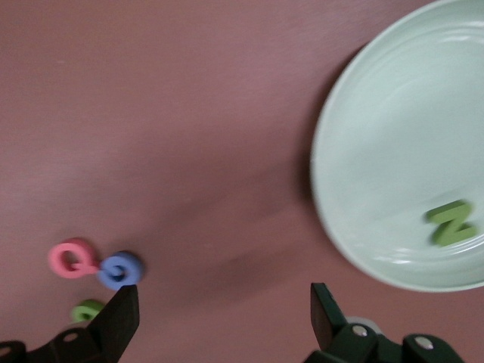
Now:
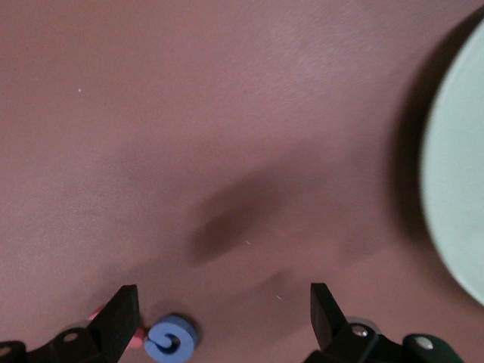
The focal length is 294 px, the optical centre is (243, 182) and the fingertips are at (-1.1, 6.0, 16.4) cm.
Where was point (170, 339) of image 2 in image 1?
[120, 270]
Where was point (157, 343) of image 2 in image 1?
[108, 272]
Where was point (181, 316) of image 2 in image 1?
[131, 253]
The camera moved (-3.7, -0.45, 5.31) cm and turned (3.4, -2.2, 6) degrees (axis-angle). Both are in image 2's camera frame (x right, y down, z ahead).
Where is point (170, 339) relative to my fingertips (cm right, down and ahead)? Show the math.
In image 1: (120, 270)
Lens distortion: small
Corrected for the turn = (120, 270) rotated by (-3.4, 2.2, -6) degrees = (141, 300)
Disparity in y = 300 − 339 = -39 px
Pixels from centre = 300 − 182 = 118 px
Depth = (focal length × move down − pixels from centre × move ahead) / disparity = (294 × (-0.45) − 118 × 5.31) / (-39) = (-132.3 − 626.58) / (-39) = -758.88 / (-39) = 19.5 cm
Right of the camera = (x − centre x) × depth / focal length = (170 − 243) × 19.5 / 294 = -4.8 cm
Down from the camera = (y − centre y) × depth / focal length = (339 − 182) × 19.5 / 294 = 10.4 cm
From the fingertips = (right, down, depth) − fingertips = (-4.8, 10.4, 19.5) − (-1.1, 6.0, 16.4) = (-3.7, 4.4, 3.1) cm
Would the fingertips close on that exact spot? no
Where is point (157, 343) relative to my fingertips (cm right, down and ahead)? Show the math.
In image 1: (108, 272)
Lens distortion: small
Corrected for the turn = (108, 272) rotated by (-3.4, 2.2, -6) degrees = (130, 303)
Disparity in y = 303 − 343 = -40 px
Pixels from centre = 303 − 182 = 121 px
Depth = (focal length × move down − pixels from centre × move ahead) / disparity = (294 × (-0.45) − 121 × 5.31) / (-40) = (-132.3 − 642.51) / (-40) = -774.81 / (-40) = 19.4 cm
Right of the camera ≈ -5.8 cm
Down from the camera ≈ 10.8 cm
From the fingertips = (right, down, depth) − fingertips = (-5.8, 10.8, 19.4) − (-1.1, 6.0, 16.4) = (-4.7, 4.8, 3.0) cm
Would the fingertips close on that exact spot? no
